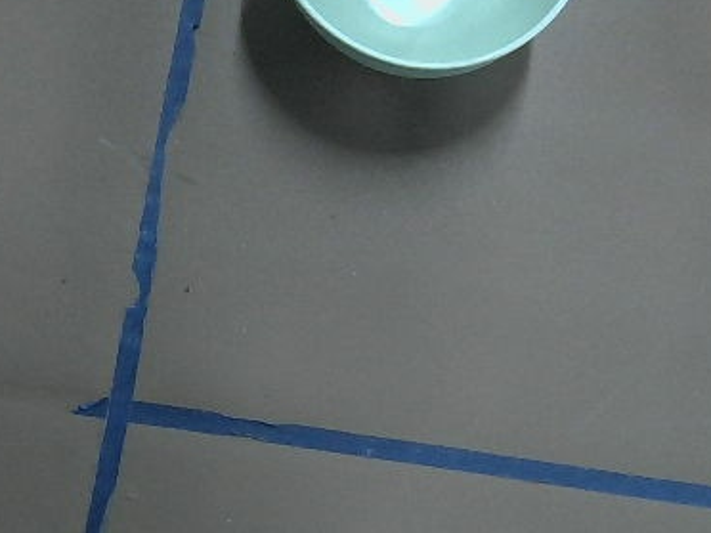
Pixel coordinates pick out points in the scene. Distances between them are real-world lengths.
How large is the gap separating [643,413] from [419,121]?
0.170m

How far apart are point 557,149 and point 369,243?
99 mm

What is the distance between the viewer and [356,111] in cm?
41.4

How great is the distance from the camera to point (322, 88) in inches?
16.32

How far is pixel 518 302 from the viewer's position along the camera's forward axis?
1.335 ft

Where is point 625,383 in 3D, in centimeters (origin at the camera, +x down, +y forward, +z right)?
(5.4, 40.5, 12.4)

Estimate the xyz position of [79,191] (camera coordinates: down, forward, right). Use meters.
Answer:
(-0.033, 0.399, -0.124)

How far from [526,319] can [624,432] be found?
0.068 m

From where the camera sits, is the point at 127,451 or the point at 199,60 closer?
the point at 127,451

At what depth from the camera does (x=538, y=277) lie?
0.409 metres

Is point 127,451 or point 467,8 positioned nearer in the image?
point 127,451

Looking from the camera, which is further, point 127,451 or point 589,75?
point 589,75

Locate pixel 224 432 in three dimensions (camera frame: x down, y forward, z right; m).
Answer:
(0.074, 0.388, -0.058)

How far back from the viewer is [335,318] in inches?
15.72

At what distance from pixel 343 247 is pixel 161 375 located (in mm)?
100

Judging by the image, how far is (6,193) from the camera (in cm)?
39.6

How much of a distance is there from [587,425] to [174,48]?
0.838 ft

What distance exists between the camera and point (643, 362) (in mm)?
407

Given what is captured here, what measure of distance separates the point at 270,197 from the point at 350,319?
6.7 centimetres

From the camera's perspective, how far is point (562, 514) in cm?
39.4

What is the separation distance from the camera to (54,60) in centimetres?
40.7
